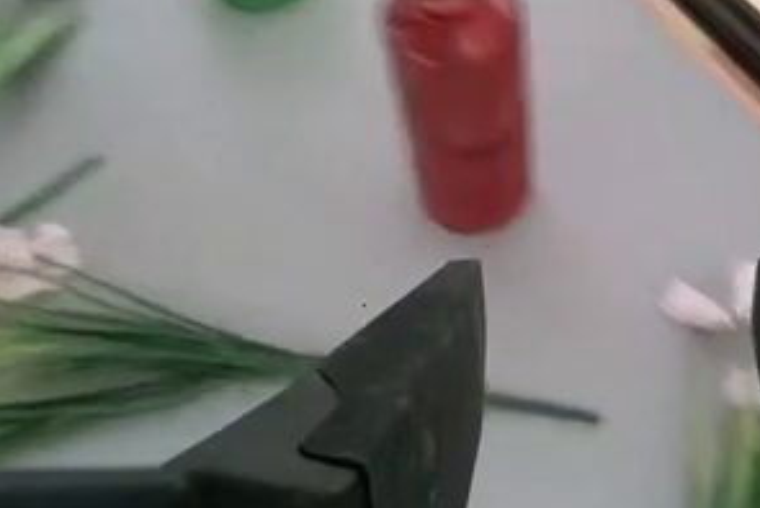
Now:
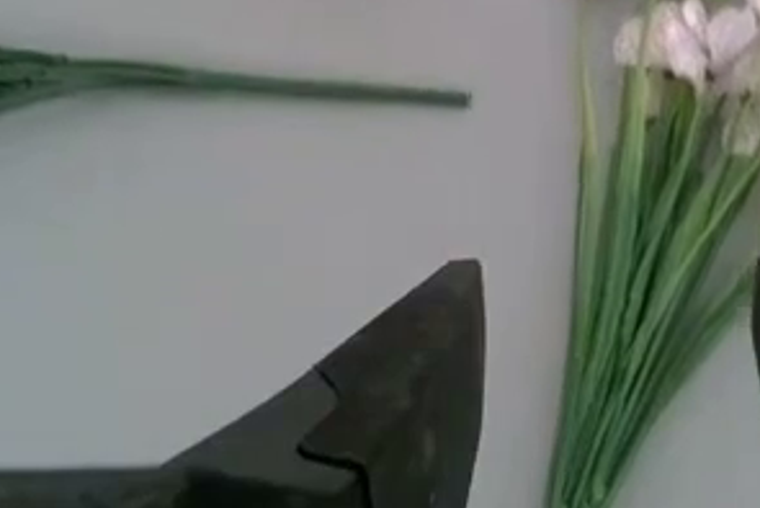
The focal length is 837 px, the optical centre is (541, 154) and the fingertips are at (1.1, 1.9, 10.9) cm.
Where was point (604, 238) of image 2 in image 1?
out of view
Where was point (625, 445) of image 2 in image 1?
out of view
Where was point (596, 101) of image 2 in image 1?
[706, 434]
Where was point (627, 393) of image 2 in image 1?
out of view
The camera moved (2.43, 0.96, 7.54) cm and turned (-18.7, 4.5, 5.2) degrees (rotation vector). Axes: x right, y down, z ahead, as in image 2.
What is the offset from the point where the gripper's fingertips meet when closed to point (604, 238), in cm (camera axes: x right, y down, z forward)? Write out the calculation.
Same point in image 1: out of view, so can't triangulate
Estimated depth ~ 24.7 cm
Right of the camera = (x - centre x) * depth / focal length = (604 - 541) * 24.7 / 837 = 1.9 cm
Down from the camera = (y - centre y) * depth / focal length = (238 - 154) * 24.7 / 837 = 2.5 cm
From the fingertips = (right, down, depth) - fingertips = (1.9, 2.5, 24.7) - (1.1, 1.9, 10.9) = (0.8, 0.6, 13.8) cm
If I closed now, would that point be between the fingertips? no
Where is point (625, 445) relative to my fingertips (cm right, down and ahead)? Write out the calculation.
Same point in image 1: out of view, so can't triangulate
Estimated depth ~ 23.1 cm
Right of the camera = (x - centre x) * depth / focal length = (625 - 541) * 23.1 / 837 = 2.3 cm
Down from the camera = (y - centre y) * depth / focal length = (445 - 154) * 23.1 / 837 = 8.0 cm
From the fingertips = (right, down, depth) - fingertips = (2.3, 8.0, 23.1) - (1.1, 1.9, 10.9) = (1.2, 6.1, 12.2) cm
If I closed now, would that point be between the fingertips? no
